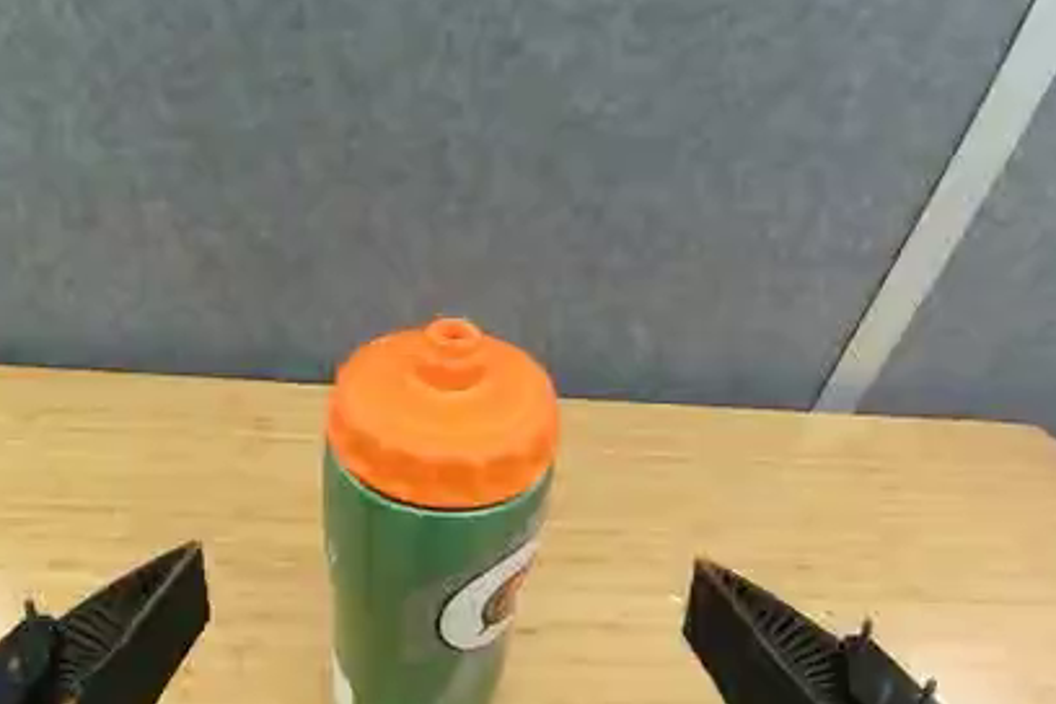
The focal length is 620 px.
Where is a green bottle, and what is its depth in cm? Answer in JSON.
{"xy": [441, 436], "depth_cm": 16.3}
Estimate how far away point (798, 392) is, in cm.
55.6
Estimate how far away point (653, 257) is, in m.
0.47
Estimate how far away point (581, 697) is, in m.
0.32
